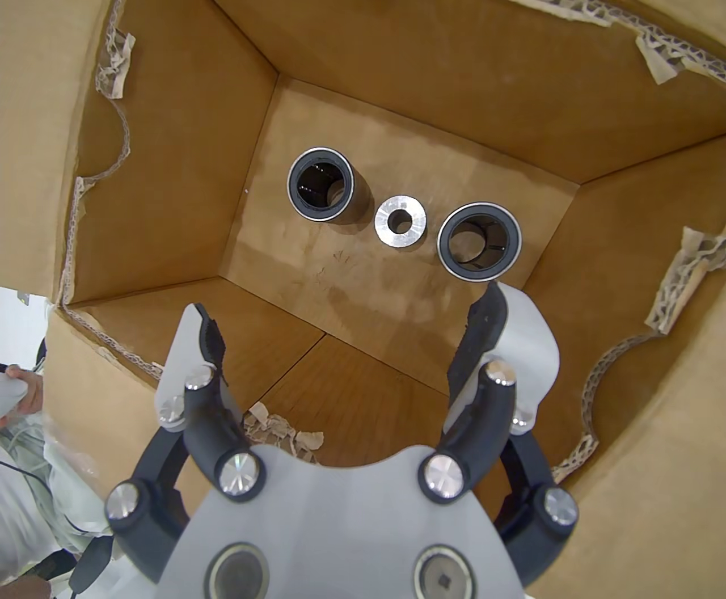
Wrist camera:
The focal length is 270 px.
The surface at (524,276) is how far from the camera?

22.6 cm

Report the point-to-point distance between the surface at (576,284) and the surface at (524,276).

6.7 cm

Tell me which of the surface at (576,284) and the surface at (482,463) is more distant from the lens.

the surface at (576,284)

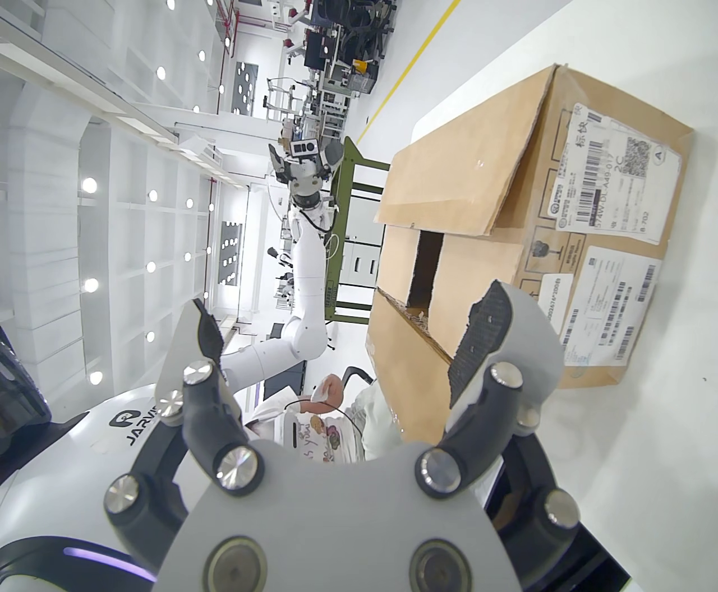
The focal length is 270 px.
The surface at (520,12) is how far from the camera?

119.8 cm

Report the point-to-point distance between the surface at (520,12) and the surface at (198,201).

729.2 cm

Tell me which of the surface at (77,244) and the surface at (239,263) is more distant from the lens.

the surface at (239,263)

